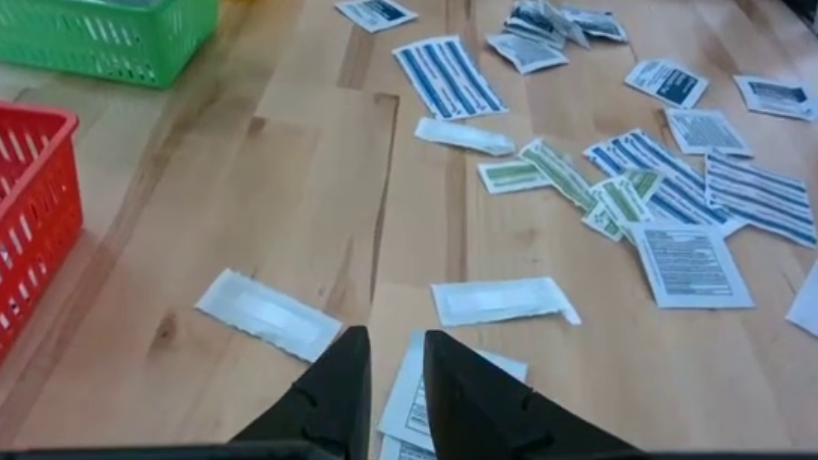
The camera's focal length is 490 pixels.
In camera terms, does the TCP go up or down to point at the plain white oblong packet at (x=467, y=137)? Tell me briefly.
The gripper should go up.
Along the approach direction, how far must the gripper still advance to reach the plain white oblong packet at (x=467, y=137)? A rough figure will do. Tell me briefly.
210 millimeters in the pointing direction.
How should I move, left or right, to get my gripper in line with the plain white oblong packet at (x=467, y=137)? Tell me briefly.
For the plain white oblong packet at (x=467, y=137), it's right.
